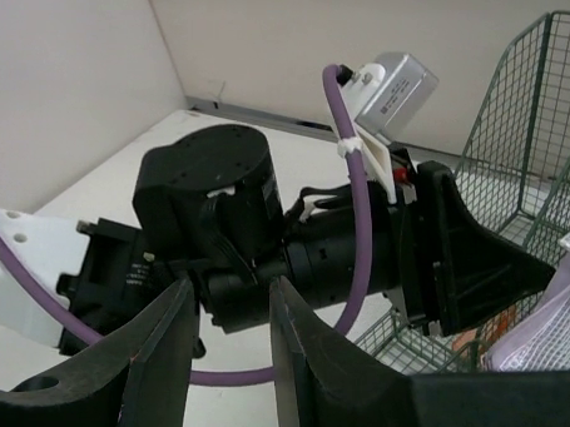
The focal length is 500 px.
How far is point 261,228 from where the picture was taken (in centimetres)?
24.3

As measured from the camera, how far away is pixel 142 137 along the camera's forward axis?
3.160 feet

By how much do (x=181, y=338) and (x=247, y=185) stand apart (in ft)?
0.37

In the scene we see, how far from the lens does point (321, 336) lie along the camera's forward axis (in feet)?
0.32

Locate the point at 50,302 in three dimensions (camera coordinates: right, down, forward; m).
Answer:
(-0.119, 0.045, 0.242)

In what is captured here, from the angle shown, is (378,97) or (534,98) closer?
(378,97)

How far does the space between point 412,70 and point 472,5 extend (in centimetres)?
43.8

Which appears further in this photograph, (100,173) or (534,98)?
(100,173)

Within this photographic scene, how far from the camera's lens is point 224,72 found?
92.3 cm

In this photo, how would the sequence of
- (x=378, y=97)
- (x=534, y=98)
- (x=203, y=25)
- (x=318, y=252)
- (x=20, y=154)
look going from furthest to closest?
1. (x=203, y=25)
2. (x=20, y=154)
3. (x=534, y=98)
4. (x=318, y=252)
5. (x=378, y=97)

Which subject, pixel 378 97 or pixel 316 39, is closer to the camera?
pixel 378 97

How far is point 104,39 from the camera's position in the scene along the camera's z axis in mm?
863

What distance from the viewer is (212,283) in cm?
26.5

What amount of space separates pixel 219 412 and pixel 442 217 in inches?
13.11

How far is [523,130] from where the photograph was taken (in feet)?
2.12

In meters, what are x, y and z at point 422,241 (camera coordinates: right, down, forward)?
(0.074, 0.015, 0.275)

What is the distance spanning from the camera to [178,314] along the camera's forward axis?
0.379 feet

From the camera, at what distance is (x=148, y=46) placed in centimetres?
93.8

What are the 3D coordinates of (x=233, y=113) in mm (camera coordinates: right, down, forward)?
(-101, -195, 964)

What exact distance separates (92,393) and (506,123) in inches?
26.49

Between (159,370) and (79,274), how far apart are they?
19.1cm

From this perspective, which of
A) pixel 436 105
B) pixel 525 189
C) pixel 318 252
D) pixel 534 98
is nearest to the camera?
pixel 318 252

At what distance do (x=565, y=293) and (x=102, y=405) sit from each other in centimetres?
23.5
